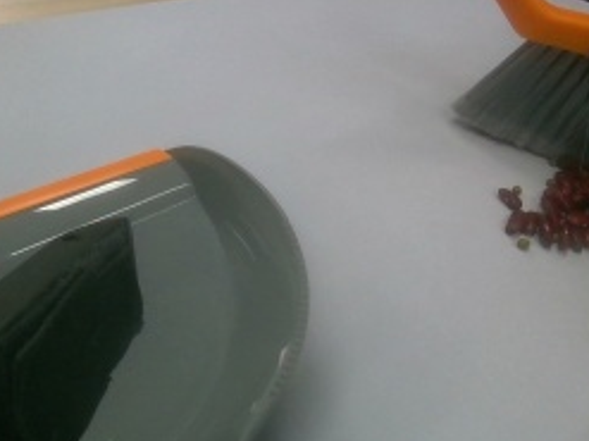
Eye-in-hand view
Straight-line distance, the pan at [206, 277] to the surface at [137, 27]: 9 inches.
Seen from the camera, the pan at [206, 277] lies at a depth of 8 inches.
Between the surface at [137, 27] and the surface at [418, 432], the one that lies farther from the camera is the surface at [137, 27].
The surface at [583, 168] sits 11 inches from the camera.
